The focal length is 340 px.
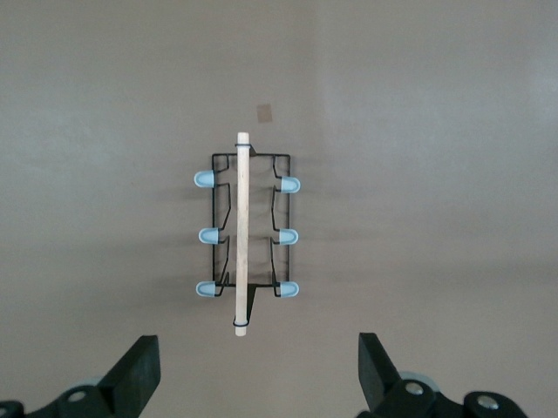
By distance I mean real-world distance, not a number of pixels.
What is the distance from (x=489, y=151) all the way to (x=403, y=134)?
154 millimetres

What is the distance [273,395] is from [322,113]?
20.02 inches

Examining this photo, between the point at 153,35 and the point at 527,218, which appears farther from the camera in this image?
the point at 527,218

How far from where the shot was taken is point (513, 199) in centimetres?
58.3

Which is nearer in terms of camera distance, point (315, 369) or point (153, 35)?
point (153, 35)

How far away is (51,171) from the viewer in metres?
0.56

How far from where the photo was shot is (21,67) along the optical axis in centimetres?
54.8

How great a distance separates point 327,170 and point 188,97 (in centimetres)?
26.0

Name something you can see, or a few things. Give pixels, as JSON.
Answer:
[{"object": "black cup holder", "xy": [248, 236]}]

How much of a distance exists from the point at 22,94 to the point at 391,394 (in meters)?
0.69

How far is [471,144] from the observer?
0.57 m

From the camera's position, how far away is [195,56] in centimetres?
55.1

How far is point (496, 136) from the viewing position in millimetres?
572

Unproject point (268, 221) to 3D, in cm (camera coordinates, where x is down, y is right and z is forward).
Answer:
(1.5, -2.3, 58.1)

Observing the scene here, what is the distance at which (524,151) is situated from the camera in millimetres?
576

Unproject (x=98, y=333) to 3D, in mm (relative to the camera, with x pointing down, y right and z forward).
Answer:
(214, -324, 594)

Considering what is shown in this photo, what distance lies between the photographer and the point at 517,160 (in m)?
0.58
